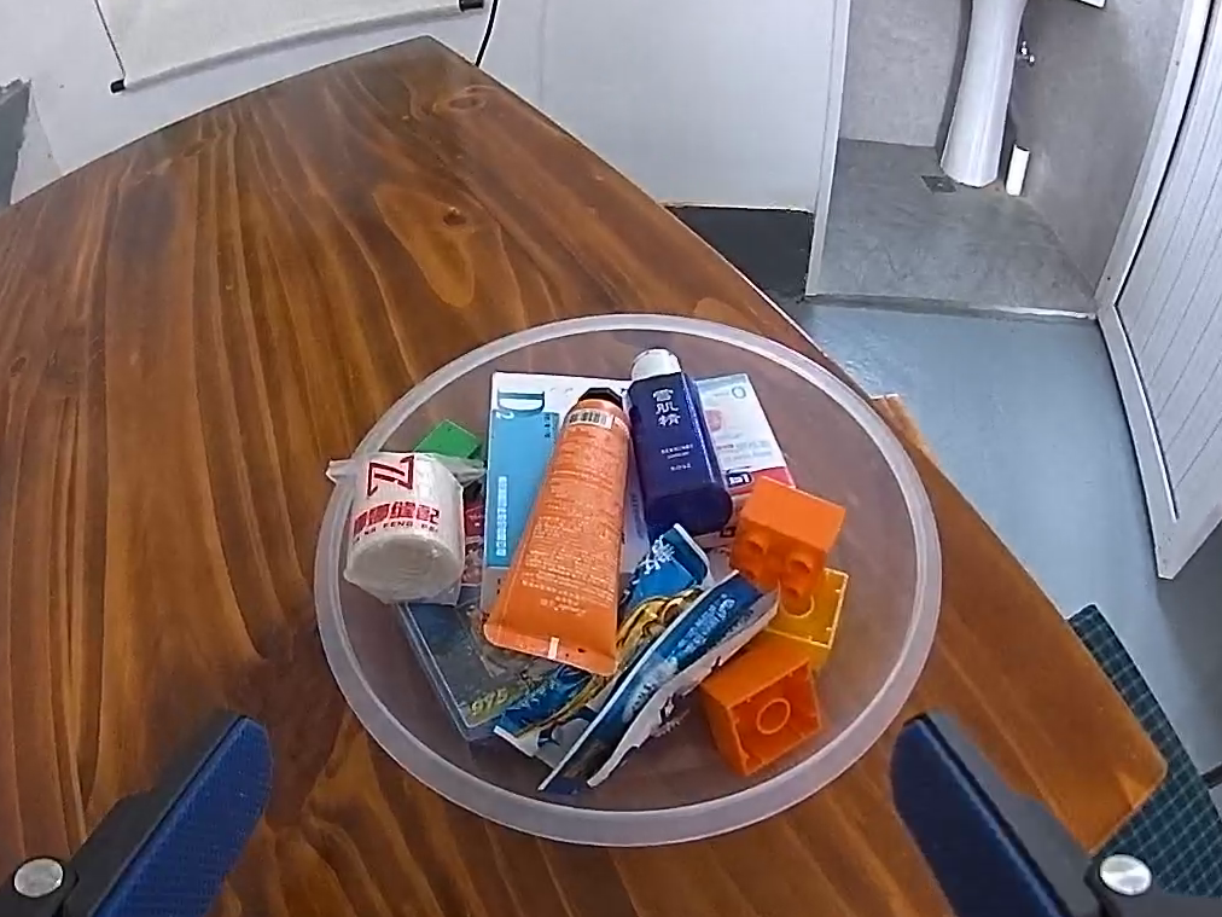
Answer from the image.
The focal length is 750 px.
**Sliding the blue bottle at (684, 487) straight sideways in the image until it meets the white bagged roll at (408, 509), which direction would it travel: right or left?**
left

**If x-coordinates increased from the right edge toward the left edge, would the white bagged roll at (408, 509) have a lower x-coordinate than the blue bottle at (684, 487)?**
no

